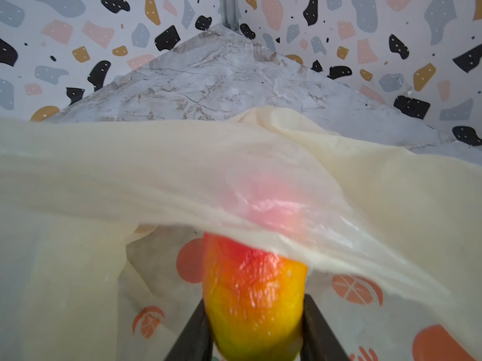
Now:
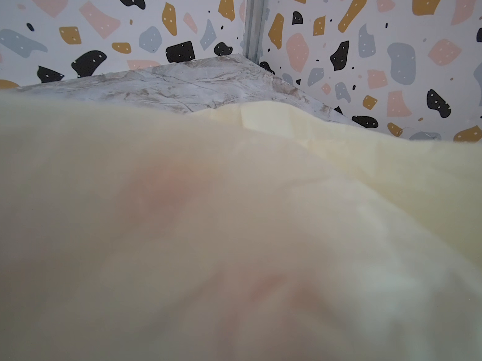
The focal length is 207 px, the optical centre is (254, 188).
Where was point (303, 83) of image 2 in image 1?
[282, 41]
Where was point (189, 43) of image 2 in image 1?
[173, 27]
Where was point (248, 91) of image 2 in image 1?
[233, 67]
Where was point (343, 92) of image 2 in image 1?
[318, 45]
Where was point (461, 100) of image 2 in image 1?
[416, 41]
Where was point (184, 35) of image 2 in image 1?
[167, 22]
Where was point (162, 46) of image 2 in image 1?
[151, 39]
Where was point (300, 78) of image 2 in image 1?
[279, 37]
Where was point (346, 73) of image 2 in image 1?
[319, 26]
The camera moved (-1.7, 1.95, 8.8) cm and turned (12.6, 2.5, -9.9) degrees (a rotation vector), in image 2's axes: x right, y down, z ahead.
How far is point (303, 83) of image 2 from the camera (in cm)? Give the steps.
In image 1: (282, 41)
Lens distortion: small, but non-square pixels can throw off triangulation
Depth ≈ 43.5 cm
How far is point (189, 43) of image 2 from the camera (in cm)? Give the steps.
In image 1: (173, 27)
Lens distortion: small, but non-square pixels can throw off triangulation
Depth ≈ 38.7 cm
